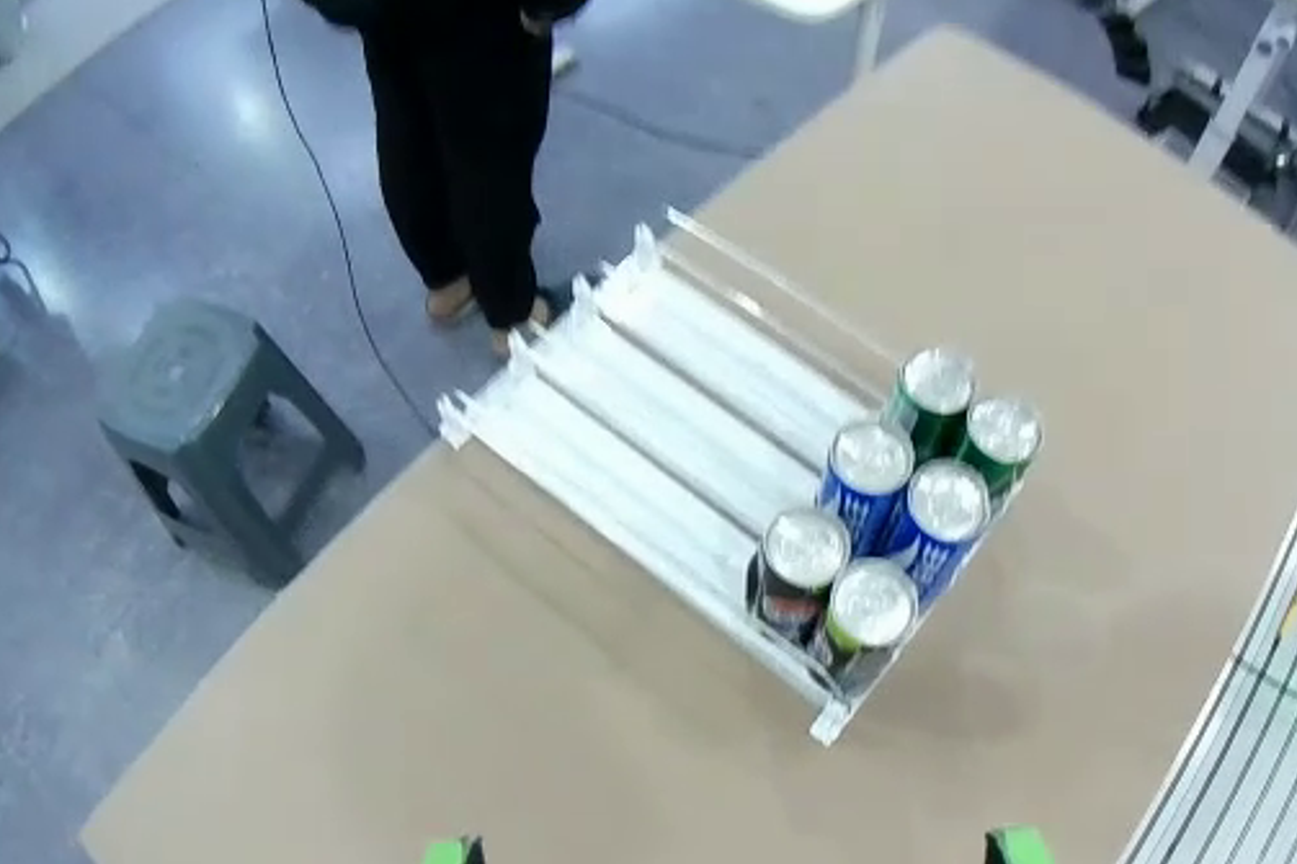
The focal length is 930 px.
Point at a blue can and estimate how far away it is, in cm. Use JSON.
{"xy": [870, 462], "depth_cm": 55.0}
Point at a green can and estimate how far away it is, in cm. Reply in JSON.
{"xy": [926, 406], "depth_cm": 57.0}
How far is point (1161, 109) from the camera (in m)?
2.22
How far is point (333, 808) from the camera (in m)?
0.58
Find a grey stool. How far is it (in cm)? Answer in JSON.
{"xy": [181, 398], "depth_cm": 123.3}
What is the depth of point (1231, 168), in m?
2.16
